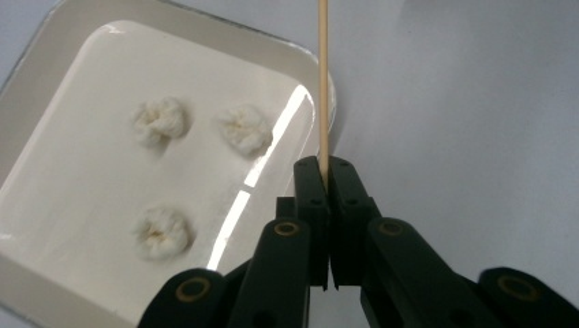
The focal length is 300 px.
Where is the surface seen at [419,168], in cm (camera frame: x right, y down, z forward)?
(6.0, 0.2, 13.6)

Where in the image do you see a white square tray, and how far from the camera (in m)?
[226, 30], 0.139 m

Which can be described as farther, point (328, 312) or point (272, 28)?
point (272, 28)

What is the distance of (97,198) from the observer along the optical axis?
144 mm

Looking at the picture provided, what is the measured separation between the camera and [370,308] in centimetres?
7.0

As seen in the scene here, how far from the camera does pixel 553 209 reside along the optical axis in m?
0.127

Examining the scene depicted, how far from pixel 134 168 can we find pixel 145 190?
0.042 feet

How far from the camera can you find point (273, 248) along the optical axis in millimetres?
64

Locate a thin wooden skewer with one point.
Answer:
(324,82)

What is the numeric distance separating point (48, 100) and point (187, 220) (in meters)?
0.099

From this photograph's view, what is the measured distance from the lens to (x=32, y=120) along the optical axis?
0.150 meters

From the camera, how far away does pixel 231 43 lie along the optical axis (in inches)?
5.69

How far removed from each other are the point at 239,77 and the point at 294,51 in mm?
32

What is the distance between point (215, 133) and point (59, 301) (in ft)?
0.332

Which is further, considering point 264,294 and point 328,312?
point 328,312

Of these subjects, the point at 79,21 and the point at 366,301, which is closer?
the point at 366,301

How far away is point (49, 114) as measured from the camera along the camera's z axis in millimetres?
154

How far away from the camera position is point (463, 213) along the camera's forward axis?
131mm

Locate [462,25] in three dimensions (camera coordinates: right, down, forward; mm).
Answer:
(86, -69, 146)
